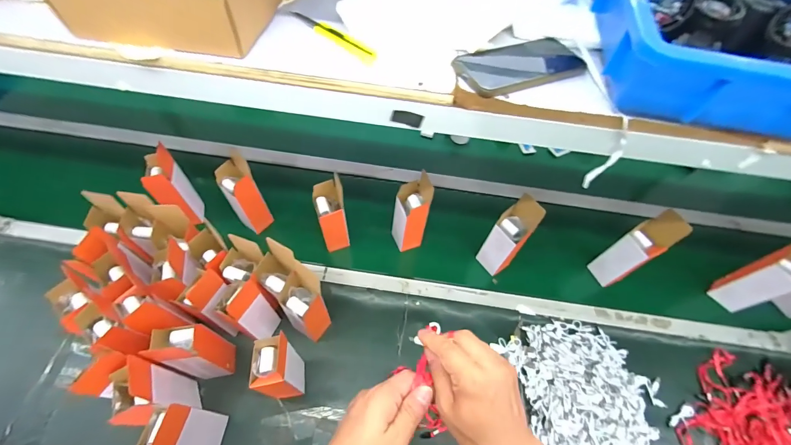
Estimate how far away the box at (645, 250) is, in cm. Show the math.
Edge pixels: (594, 277), (683, 217)
Physical span parallel to the image plane ≈ 24.6 cm
Apparent span = sqrt((683 - 594)^2 + (277 - 217)^2) = 107 px
Focal length ≈ 340 px
Distance = focal length * physical span / apparent span = 340 * 24.6 / 107 = 78.2 cm
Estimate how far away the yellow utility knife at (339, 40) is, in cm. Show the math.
Edge pixels: (290, 11), (373, 63)
Physical span parallel to the image plane ≈ 12.6 cm
Apparent span = sqrt((373 - 290)^2 + (63 - 11)^2) = 98 px
Distance = focal length * physical span / apparent span = 340 * 12.6 / 98 = 43.7 cm
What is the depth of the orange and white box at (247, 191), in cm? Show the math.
Edge pixels: (225, 161), (266, 228)
Physical span parallel to the image plane ≈ 19.1 cm
Apparent span = sqrt((266 - 225)^2 + (228 - 161)^2) = 79 px
Distance = focal length * physical span / apparent span = 340 * 19.1 / 79 = 82.2 cm
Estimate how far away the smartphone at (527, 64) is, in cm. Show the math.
Edge pixels: (463, 81), (581, 57)
Physical span parallel to the image plane ≈ 14.7 cm
Apparent span = sqrt((581 - 463)^2 + (81 - 57)^2) = 120 px
Distance = focal length * physical span / apparent span = 340 * 14.7 / 120 = 41.6 cm
